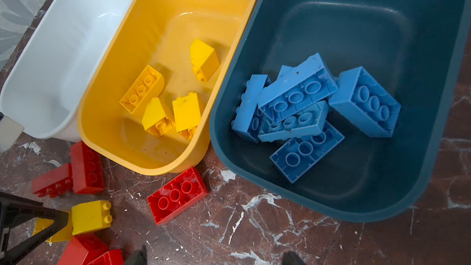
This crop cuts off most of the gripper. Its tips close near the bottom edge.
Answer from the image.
The yellow tub at (195, 0) lies roughly 32 centimetres from the fingertips.
To be level with the white tub at (52, 72), the gripper must still advance 31 centimetres.
The lateral offset of the yellow brick at (91, 217) from the gripper fingertips is 14 centimetres left.
The white tub at (52, 72) is positioned to the gripper's left.
As shown by the wrist cam, the gripper reaches the white tub at (52, 72) in aim by moving up.
